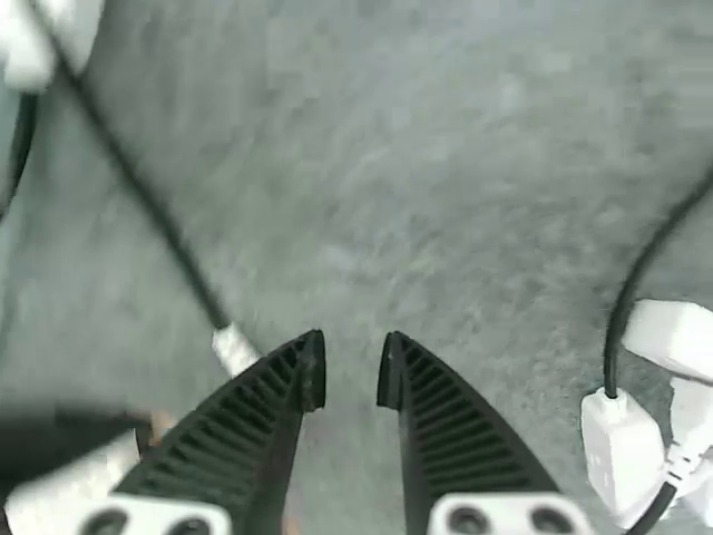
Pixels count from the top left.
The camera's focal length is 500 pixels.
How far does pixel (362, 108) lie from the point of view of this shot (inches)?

about 6.6 inches

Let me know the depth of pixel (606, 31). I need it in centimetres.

about 16.5 centimetres

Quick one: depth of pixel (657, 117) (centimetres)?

about 17.5 centimetres

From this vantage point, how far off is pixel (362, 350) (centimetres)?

about 19.8 centimetres

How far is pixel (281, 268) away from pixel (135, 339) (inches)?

about 2.5 inches

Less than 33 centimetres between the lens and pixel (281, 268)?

yep

